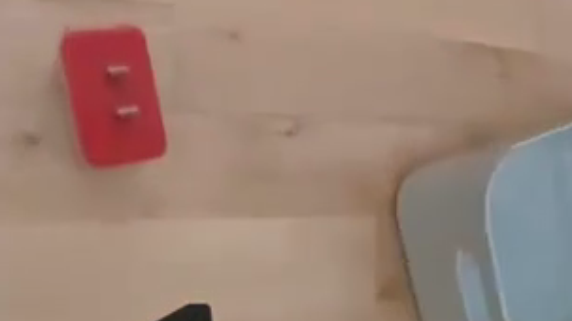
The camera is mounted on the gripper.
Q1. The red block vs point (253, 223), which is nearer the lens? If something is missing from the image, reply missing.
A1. the red block

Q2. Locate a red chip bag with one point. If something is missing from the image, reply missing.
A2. missing

